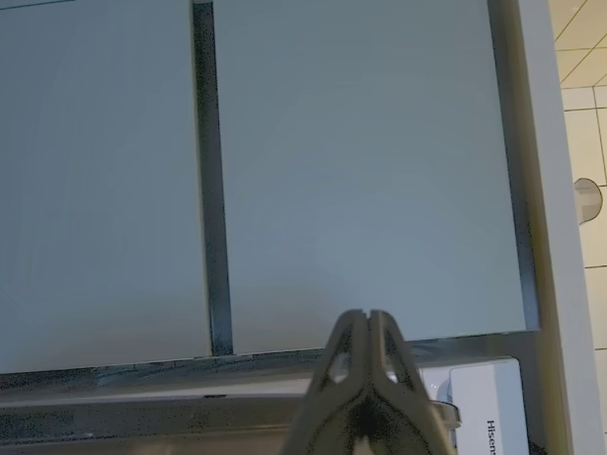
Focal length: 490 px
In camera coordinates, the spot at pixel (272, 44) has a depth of seventy centimetres.
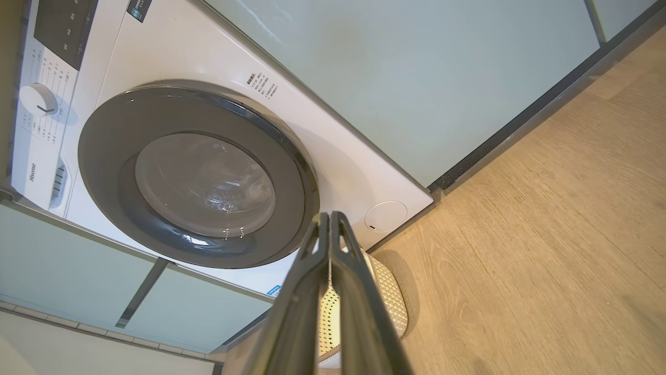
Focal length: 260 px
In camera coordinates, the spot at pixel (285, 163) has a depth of forty-nine centimetres.
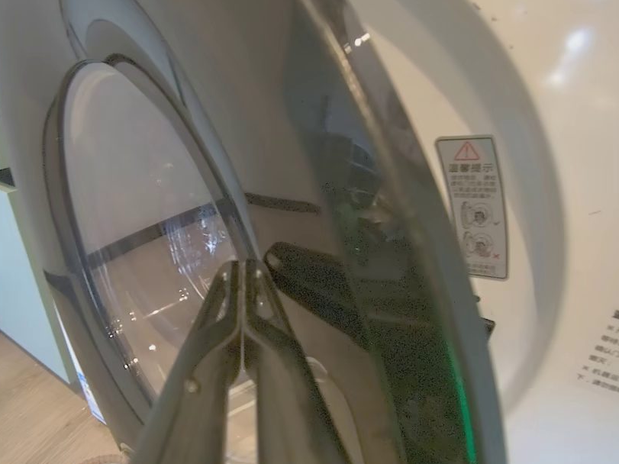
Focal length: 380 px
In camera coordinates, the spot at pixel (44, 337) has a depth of fifty-eight centimetres.
